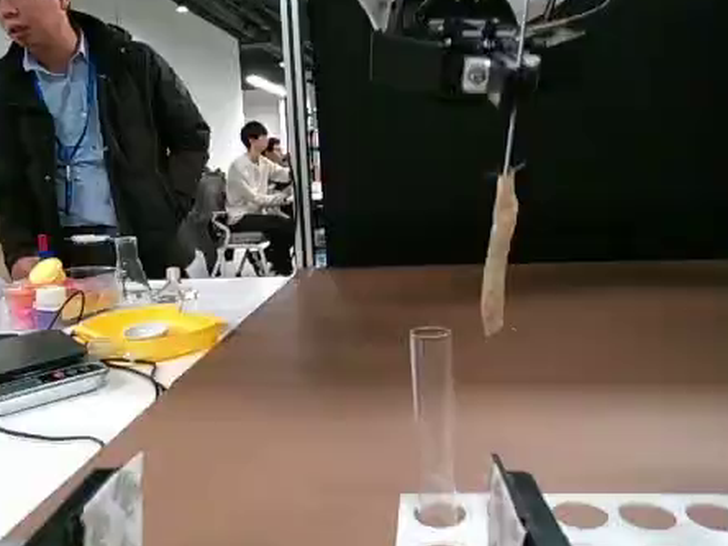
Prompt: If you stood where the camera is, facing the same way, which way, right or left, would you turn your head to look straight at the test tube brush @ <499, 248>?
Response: Right.

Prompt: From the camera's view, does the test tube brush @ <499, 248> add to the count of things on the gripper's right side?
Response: Yes.

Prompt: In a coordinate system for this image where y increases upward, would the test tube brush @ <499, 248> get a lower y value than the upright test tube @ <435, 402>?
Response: No.

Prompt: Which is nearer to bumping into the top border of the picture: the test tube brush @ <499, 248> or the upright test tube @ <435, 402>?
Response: The test tube brush.

